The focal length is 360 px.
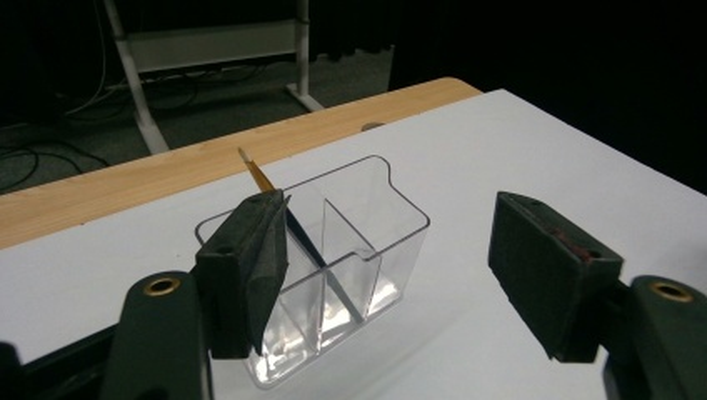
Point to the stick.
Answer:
(254, 170)

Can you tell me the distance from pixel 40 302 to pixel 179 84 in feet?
6.354

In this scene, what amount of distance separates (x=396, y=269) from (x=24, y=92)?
150.2cm

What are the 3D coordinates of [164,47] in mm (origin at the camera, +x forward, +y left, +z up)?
(1449, 765, 617)

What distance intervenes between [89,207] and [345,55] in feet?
7.637

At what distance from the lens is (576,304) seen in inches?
2.70

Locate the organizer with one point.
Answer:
(392, 242)

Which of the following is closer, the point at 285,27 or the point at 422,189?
the point at 422,189

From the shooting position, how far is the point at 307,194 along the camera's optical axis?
23.3 centimetres

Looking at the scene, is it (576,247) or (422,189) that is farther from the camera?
(422,189)

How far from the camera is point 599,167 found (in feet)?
1.501

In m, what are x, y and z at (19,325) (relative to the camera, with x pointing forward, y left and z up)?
(0.241, 0.224, -0.084)

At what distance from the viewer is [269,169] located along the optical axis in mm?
391

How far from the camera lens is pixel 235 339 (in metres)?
0.073

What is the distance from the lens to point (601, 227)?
0.376 metres

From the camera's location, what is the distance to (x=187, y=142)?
1.545m

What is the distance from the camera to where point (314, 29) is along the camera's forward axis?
2.189m

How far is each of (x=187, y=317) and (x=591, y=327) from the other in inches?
2.93
